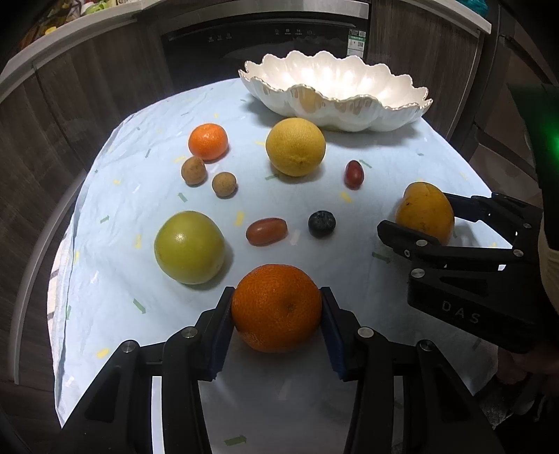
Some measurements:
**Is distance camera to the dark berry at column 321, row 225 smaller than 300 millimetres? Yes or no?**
Yes

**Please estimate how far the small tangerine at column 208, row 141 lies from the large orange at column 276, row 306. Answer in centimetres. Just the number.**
18

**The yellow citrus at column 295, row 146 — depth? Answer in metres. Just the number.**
0.16

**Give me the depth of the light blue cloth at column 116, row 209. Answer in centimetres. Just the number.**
19

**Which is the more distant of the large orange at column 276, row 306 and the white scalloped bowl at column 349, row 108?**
white scalloped bowl

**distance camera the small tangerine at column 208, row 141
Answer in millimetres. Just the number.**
199

